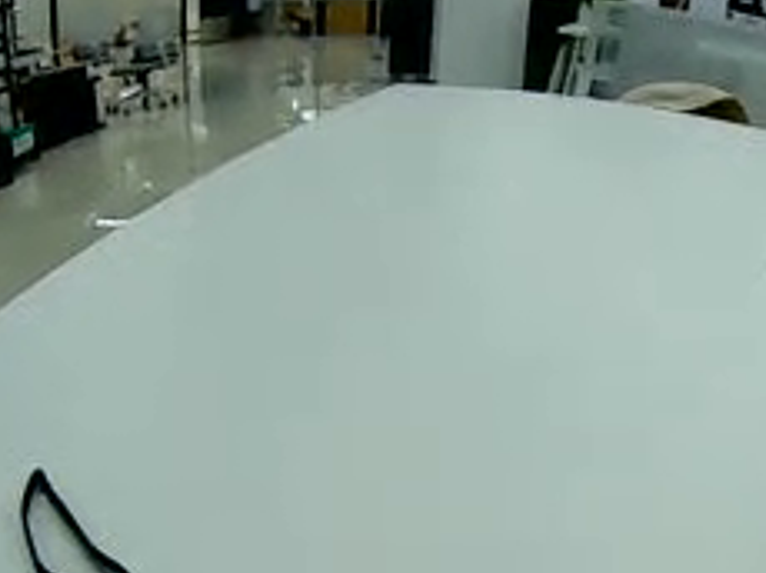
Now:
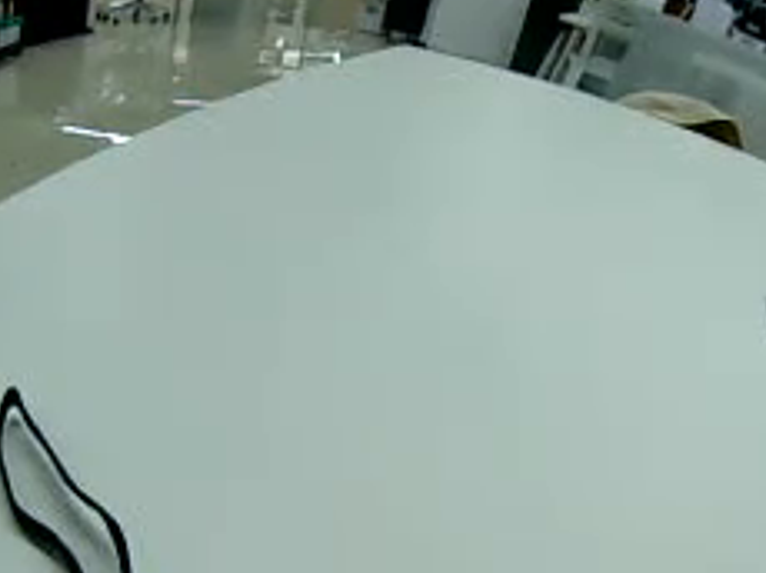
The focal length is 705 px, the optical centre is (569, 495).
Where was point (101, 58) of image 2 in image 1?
[119, 149]
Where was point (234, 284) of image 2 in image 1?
[240, 338]
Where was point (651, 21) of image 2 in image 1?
[644, 17]
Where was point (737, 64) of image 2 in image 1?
[742, 45]
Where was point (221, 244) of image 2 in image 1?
[226, 303]
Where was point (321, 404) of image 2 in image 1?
[326, 436]
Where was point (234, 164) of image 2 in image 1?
[236, 226]
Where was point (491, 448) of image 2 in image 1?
[497, 451]
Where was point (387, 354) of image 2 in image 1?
[391, 378]
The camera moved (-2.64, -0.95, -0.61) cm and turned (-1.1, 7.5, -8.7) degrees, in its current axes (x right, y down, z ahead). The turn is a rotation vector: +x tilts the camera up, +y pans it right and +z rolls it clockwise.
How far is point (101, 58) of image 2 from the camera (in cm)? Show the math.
In image 1: (119, 149)
Lens distortion: too large to triangulate
Depth by eye ≈ 279.3 cm
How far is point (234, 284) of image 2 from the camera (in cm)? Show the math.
In image 1: (240, 338)
Lens distortion: too large to triangulate
Depth by eye ≈ 26.9 cm
